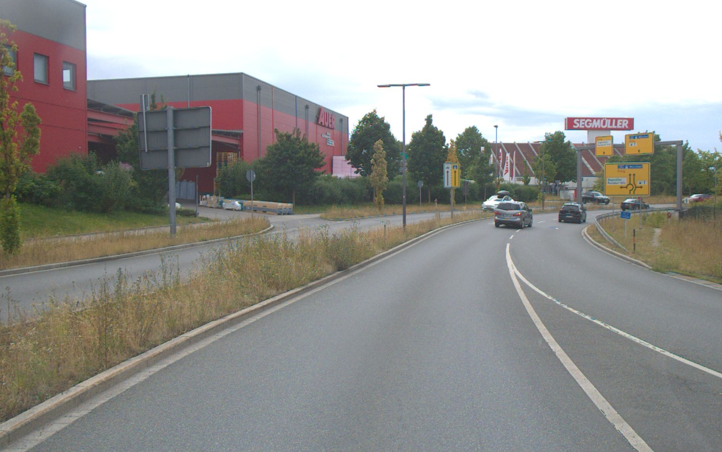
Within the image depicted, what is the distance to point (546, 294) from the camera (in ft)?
45.3

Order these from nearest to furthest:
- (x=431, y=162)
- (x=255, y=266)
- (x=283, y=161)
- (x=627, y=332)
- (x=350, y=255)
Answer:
(x=627, y=332)
(x=255, y=266)
(x=350, y=255)
(x=283, y=161)
(x=431, y=162)

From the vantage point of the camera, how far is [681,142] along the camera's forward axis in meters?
66.2

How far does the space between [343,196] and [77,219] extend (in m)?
34.3

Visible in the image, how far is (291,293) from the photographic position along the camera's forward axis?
1213cm

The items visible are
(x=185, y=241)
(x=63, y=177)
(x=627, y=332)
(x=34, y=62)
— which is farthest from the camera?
(x=34, y=62)

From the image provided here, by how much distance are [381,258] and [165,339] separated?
12.4m

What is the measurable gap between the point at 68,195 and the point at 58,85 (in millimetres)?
8755

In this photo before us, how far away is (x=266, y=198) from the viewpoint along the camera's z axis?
179 feet

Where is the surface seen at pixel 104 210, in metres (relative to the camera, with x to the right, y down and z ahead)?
(-12.94, -0.76, 34.12)

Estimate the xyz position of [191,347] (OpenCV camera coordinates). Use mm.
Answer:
(-1911, 1305, 7600)

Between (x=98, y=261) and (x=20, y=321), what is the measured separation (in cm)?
1008

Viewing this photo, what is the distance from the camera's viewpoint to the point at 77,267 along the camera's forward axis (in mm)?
17155

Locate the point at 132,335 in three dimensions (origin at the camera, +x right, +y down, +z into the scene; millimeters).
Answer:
(-2610, 1190, 7711)

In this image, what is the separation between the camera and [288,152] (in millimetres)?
54250

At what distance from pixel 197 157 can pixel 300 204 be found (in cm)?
3124

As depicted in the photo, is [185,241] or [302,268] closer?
[302,268]

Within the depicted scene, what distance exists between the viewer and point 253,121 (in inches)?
2518

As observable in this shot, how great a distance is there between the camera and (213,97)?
205ft

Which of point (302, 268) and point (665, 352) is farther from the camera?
point (302, 268)

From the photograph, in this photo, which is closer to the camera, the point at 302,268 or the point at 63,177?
the point at 302,268

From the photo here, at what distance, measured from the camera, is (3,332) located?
7320mm

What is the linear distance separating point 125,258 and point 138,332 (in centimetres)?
1232
